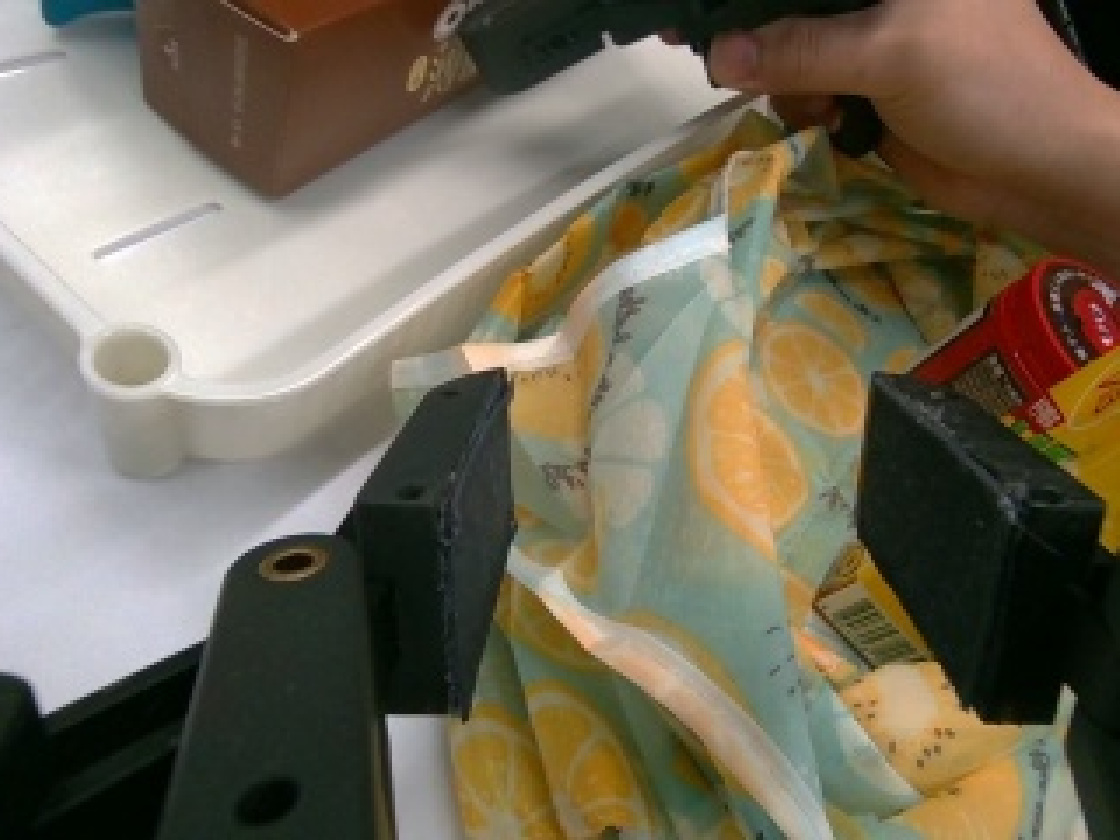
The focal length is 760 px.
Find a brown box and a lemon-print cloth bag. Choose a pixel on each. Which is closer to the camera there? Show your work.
Brown box: at (285, 78), depth ≈ 18.4 cm
Lemon-print cloth bag: at (838, 747), depth ≈ 12.2 cm
Compare the depths: 12.2 < 18.4
Answer: lemon-print cloth bag
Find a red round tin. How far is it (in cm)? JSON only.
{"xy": [1062, 316], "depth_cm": 22.4}
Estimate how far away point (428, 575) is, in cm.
7.1
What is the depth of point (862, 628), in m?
0.22
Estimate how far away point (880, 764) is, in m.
0.12
